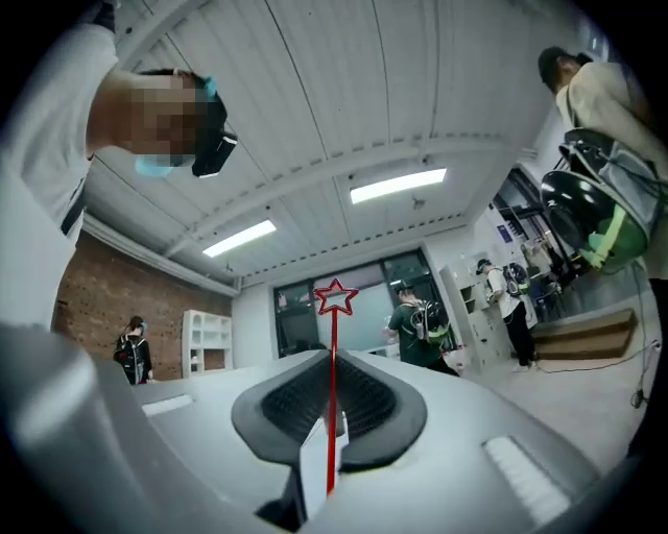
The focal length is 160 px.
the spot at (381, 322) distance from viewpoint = 295.2 cm
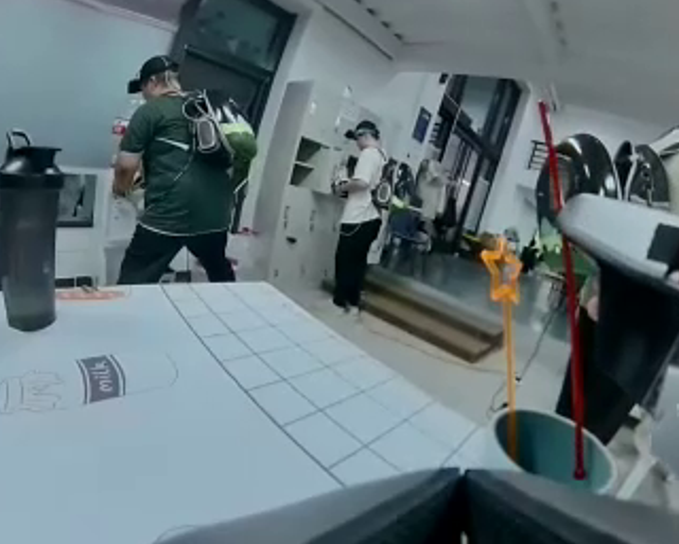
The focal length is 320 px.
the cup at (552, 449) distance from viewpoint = 15.9 cm
